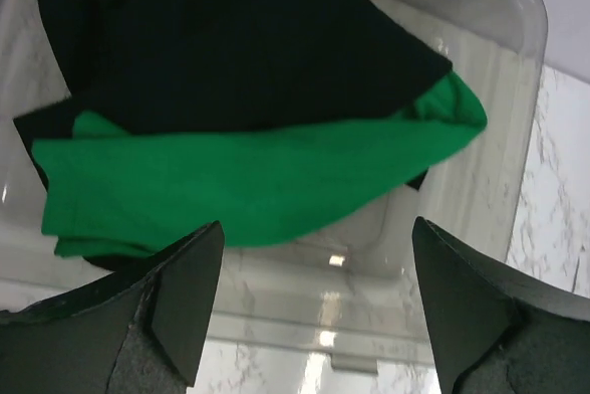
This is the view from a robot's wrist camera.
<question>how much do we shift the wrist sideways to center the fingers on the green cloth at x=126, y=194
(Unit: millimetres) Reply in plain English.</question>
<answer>With respect to the gripper tips, the lateral displacement of the green cloth at x=126, y=194 is 138 mm left.</answer>
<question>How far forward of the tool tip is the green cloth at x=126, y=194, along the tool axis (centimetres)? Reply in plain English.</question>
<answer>The fingertips would draw level with the green cloth at x=126, y=194 after a forward move of 9.3 cm.</answer>
